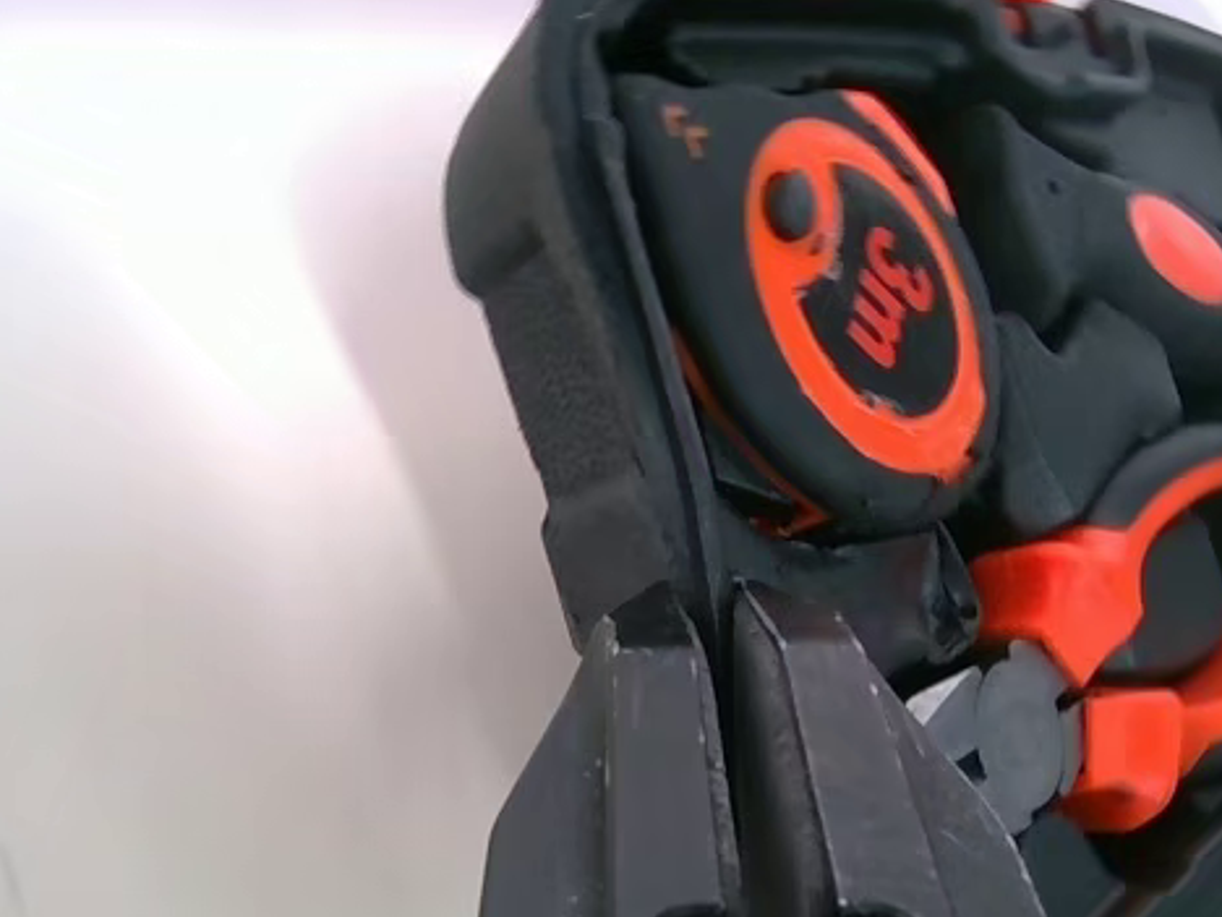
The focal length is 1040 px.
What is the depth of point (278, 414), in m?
0.153
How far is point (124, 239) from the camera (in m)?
0.156
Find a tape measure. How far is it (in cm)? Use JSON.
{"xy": [813, 262], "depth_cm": 11.3}
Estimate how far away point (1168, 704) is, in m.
0.146
